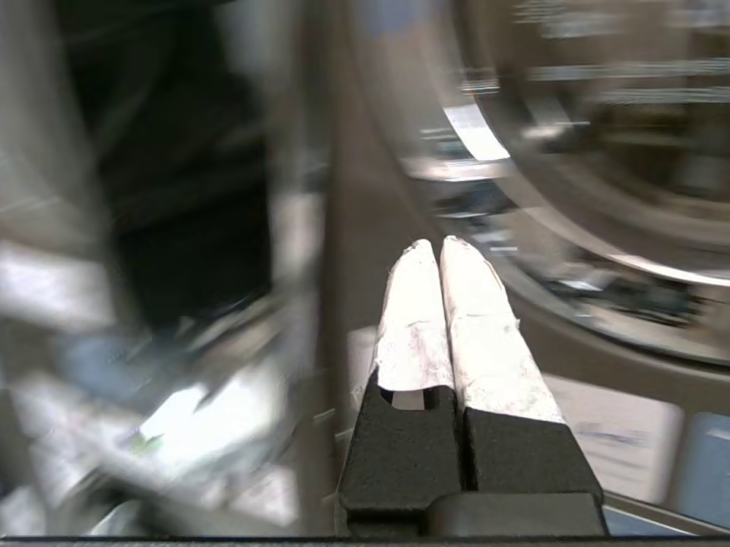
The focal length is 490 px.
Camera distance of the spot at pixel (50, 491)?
It's roughly 111.6 centimeters from the lens.
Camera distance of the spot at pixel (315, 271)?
It's roughly 55.8 centimeters from the lens.
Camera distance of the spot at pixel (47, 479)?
It's roughly 110.3 centimeters from the lens.
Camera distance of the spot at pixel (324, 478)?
It's roughly 66.0 centimeters from the lens.
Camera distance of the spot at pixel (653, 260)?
It's roughly 31.7 centimeters from the lens.
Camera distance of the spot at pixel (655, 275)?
It's roughly 32.0 centimeters from the lens.
